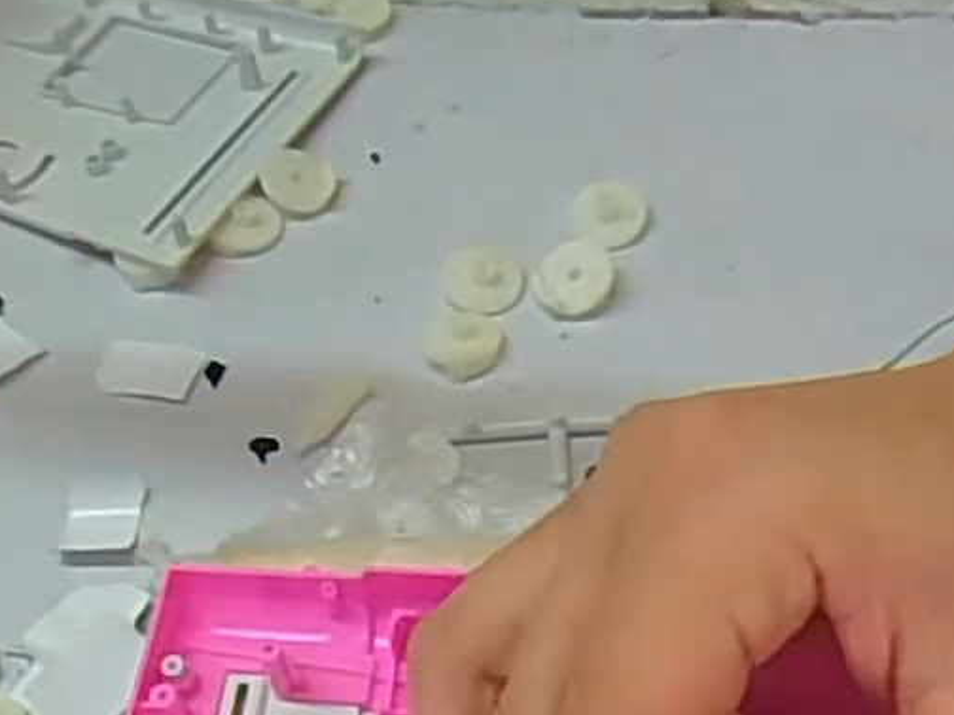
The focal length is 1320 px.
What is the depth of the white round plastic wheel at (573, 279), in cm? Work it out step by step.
Edge pixels: (532, 279), (615, 279)
True size ≈ 2.4 cm
Size in pixels = 615 - 532 = 83 px
Depth = focal length · true size / size in pixels = 1320 · 2.4 / 83 = 38.2 cm
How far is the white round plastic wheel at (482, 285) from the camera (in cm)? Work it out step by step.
Edge pixels: (441, 280), (524, 280)
True size ≈ 2.4 cm
Size in pixels = 524 - 441 = 83 px
Depth = focal length · true size / size in pixels = 1320 · 2.4 / 83 = 38.2 cm
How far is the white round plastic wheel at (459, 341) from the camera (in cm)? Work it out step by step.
Edge pixels: (422, 345), (504, 345)
True size ≈ 2.3 cm
Size in pixels = 504 - 422 = 82 px
Depth = focal length · true size / size in pixels = 1320 · 2.3 / 82 = 37.0 cm
